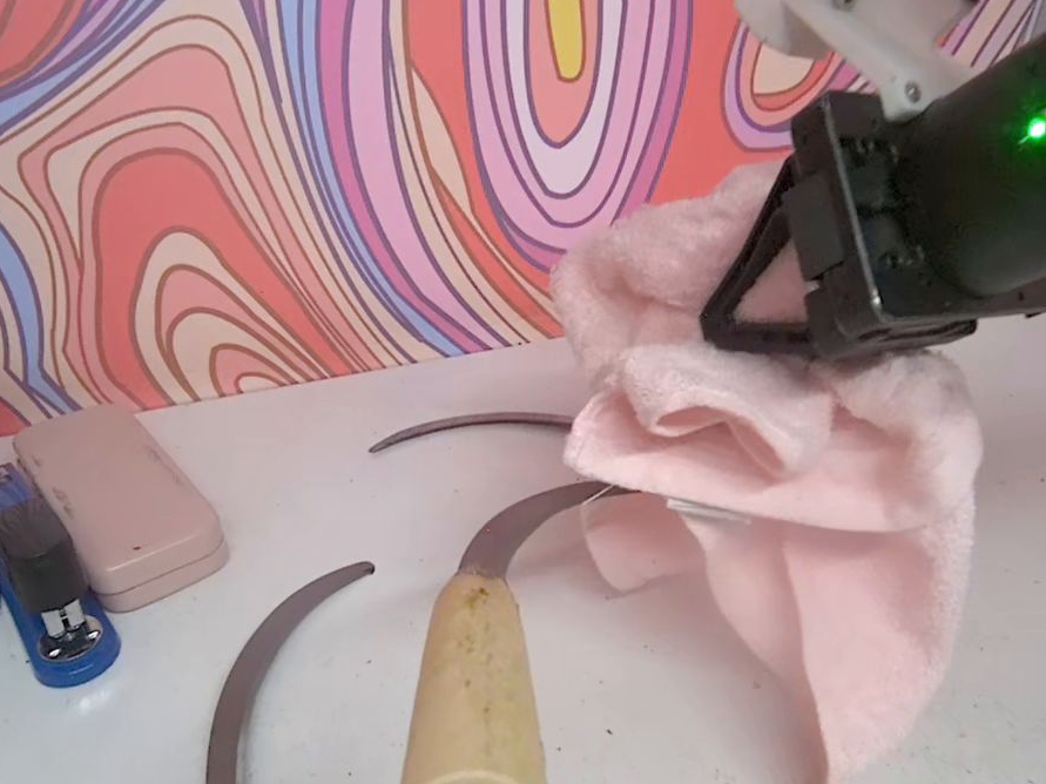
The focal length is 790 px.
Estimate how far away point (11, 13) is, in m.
0.464
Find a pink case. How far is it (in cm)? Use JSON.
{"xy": [136, 513], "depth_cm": 40.4}
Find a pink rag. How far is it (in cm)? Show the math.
Pixel: (824, 459)
Edge pixels: (586, 238), (944, 669)
Span in pixels = √((944 - 586)² + (669 - 238)²) = 560 px
Physical span ≈ 21.6 cm
Distance = focal length · physical span / span in pixels = 790 · 21.6 / 560 = 30.5 cm
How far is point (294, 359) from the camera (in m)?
0.616
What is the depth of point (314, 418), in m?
0.545
